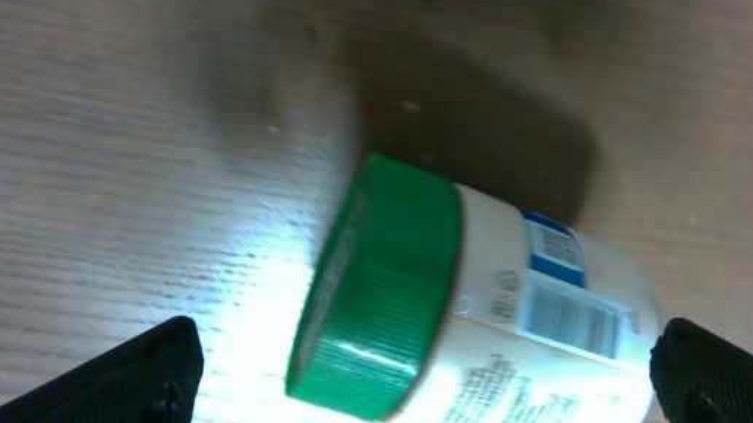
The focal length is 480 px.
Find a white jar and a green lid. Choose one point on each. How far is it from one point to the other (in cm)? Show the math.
White jar: at (476, 332), depth ≈ 10.3 cm
Green lid: at (383, 280), depth ≈ 10.2 cm
Gap in the image plane ≈ 2.3 cm
Depth gap = 10.3 − 10.2 = 0.1 cm
Straight-line distance = √(gap in the image plane² + depth gap²) = √(2.3² + 0.1²) = 2.3 cm
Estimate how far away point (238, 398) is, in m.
0.169
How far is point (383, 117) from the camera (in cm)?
15.4
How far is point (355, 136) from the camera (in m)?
0.154
